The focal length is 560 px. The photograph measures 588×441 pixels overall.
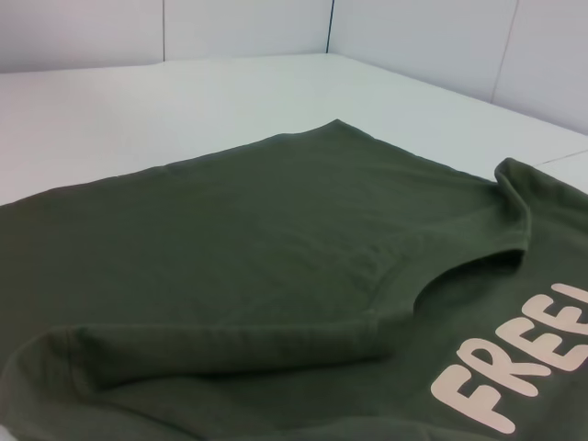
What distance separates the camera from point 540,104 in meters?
0.861

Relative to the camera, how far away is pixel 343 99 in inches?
32.89

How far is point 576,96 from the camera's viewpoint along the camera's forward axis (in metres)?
0.819

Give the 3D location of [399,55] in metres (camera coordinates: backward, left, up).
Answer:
(-1.027, -0.203, 0.308)

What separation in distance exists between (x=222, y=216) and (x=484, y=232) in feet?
0.732

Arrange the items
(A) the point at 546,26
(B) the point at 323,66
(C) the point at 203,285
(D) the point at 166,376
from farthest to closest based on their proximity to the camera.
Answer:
(B) the point at 323,66
(A) the point at 546,26
(C) the point at 203,285
(D) the point at 166,376

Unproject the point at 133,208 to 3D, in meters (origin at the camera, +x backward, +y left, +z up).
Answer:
(-0.463, 0.127, 0.013)

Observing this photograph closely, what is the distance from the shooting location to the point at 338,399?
29.4 cm

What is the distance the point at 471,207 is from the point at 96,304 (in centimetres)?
34.7

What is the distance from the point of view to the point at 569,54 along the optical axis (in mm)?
813

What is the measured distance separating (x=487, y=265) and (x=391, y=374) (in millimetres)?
157

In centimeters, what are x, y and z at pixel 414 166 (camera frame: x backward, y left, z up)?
(-60.8, -13.7, 6.2)

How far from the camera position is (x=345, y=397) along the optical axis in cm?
29.6

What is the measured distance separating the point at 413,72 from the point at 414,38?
0.190ft

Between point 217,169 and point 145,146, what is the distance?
0.091 metres

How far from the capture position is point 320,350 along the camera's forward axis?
31.1cm

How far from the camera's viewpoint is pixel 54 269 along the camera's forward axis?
37.5 cm

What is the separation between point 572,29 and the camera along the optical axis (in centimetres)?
80.0

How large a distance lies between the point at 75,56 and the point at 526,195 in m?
0.653

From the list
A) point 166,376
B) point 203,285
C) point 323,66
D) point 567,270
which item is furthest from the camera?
point 323,66

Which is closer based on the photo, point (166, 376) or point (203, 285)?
point (166, 376)

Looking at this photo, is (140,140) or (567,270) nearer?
(567,270)

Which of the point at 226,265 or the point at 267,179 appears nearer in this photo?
the point at 226,265
